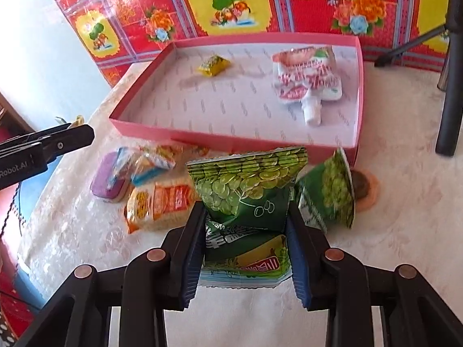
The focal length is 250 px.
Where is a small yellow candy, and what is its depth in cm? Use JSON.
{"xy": [213, 65], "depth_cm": 31.2}
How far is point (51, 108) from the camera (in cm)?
82.8
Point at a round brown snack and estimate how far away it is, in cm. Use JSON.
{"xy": [364, 188], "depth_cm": 17.6}
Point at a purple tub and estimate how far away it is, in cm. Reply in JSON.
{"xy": [107, 182], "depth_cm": 23.1}
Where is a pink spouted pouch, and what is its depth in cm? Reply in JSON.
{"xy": [307, 79], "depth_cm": 23.7}
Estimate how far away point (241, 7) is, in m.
0.286
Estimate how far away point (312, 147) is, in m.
0.188
